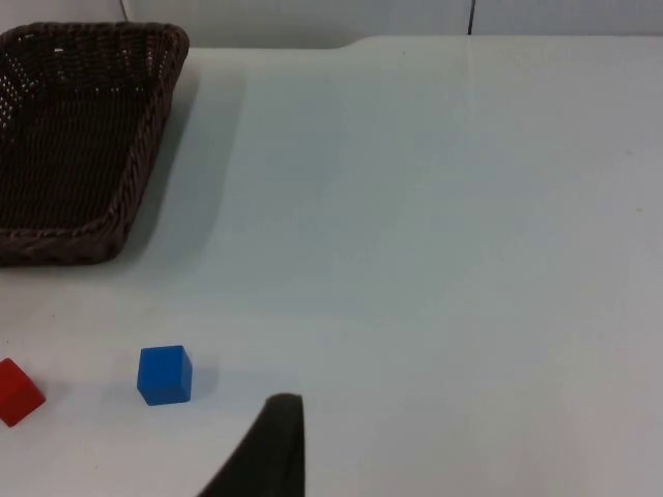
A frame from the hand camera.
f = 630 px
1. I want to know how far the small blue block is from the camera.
About 41.7cm.
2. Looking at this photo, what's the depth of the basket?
The depth is 53.5cm.
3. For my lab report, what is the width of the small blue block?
The small blue block: about 3.8cm.
